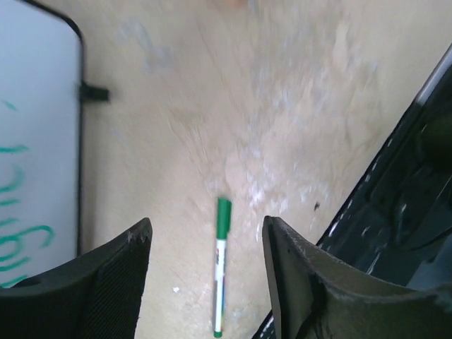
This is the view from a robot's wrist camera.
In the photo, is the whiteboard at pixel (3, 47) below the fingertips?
No.
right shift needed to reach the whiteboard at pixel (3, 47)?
No.
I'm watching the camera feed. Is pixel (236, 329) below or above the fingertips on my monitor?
Below.
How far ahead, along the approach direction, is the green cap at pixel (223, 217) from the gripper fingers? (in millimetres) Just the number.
92
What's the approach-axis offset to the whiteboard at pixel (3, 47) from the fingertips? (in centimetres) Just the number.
11.6
